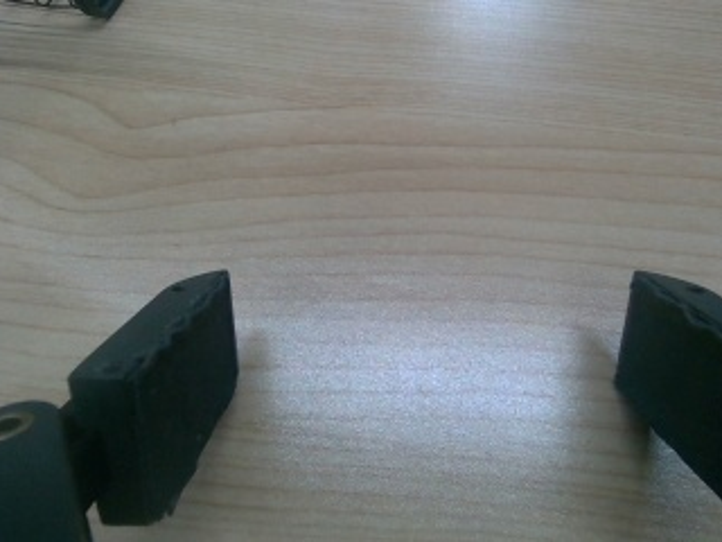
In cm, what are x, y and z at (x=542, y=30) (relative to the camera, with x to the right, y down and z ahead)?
(5.9, -7.8, 15.6)

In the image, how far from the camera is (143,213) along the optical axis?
127 millimetres

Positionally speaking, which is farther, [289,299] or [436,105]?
[436,105]

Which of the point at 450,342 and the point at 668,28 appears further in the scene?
the point at 668,28

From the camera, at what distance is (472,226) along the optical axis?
0.122 m

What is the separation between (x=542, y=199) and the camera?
0.409 ft

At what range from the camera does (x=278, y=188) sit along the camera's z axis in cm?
12.9

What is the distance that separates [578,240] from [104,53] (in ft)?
0.500

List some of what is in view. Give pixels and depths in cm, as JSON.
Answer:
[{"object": "bench", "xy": [416, 136], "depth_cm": 13.6}]

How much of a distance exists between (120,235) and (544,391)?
106 mm

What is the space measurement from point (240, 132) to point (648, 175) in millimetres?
112

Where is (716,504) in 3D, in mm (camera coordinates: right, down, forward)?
(68, 45, 90)

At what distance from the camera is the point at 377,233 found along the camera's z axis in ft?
0.399

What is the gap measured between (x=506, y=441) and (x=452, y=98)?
97 millimetres

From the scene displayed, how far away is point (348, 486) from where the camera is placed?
94mm

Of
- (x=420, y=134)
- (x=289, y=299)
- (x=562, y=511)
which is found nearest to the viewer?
(x=562, y=511)

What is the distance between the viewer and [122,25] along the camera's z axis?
6.43 inches

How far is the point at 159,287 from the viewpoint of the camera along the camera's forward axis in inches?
4.59
